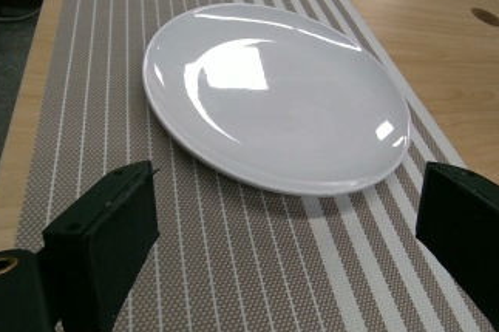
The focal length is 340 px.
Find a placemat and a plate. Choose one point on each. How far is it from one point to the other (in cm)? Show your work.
Placemat: at (275, 269), depth ≈ 17.8 cm
Plate: at (275, 98), depth ≈ 26.1 cm
Offset in the image plane ≈ 10.7 cm
Depth offset = 26.1 - 17.8 = 8.3 cm
Distance = sqrt(offset in the image plane^2 + depth offset^2) = sqrt(10.7^2 + 8.3^2) = 13.5 cm
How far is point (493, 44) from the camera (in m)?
0.43
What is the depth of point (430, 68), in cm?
34.8
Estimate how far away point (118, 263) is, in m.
0.07
